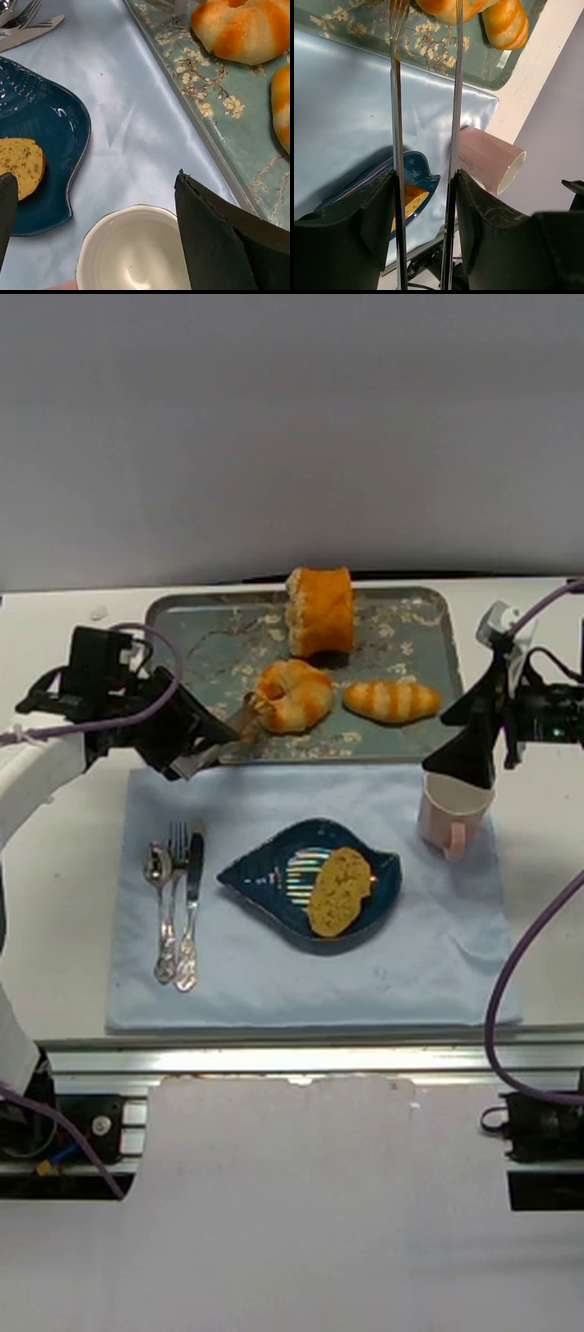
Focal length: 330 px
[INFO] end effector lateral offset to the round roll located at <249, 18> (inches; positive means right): +5.6
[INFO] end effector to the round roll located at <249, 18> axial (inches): 8.6
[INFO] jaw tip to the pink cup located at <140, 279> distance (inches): 5.3
